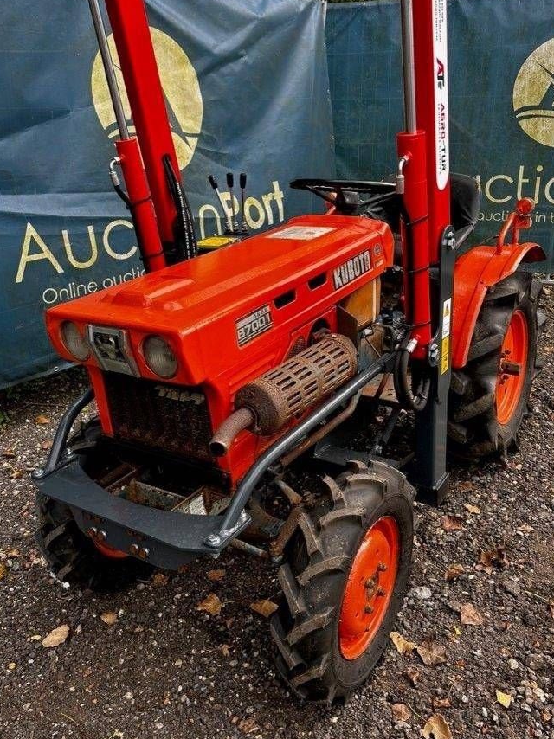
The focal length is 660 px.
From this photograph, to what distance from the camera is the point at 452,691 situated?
220 cm

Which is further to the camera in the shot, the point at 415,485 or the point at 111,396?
the point at 415,485

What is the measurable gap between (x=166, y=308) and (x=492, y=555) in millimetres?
1721

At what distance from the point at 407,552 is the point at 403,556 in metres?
0.02

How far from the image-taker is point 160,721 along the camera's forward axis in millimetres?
2164

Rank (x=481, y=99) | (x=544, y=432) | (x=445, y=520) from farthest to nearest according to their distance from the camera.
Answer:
1. (x=481, y=99)
2. (x=544, y=432)
3. (x=445, y=520)

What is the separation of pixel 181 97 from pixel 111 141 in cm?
67

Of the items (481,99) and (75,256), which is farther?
(481,99)

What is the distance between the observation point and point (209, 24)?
451cm

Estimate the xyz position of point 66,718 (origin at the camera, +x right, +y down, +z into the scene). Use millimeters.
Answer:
(-683, 1130, 2202)

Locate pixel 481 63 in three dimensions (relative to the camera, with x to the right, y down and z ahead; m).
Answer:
(1.64, -2.46, 5.23)

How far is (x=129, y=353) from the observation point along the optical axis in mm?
1950

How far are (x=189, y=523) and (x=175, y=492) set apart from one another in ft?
1.22

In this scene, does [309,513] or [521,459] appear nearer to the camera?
[309,513]

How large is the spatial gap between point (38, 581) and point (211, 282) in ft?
5.02

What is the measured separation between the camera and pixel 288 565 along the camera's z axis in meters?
1.96

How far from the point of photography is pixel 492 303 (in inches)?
122

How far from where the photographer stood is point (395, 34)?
5320 millimetres

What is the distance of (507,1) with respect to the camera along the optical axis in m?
5.04

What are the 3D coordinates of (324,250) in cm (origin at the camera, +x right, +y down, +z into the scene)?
(17, -42, 234)

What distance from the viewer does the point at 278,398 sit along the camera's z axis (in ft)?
6.41

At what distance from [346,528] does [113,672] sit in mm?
1043

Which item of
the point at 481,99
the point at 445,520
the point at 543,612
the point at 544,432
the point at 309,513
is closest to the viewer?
the point at 309,513
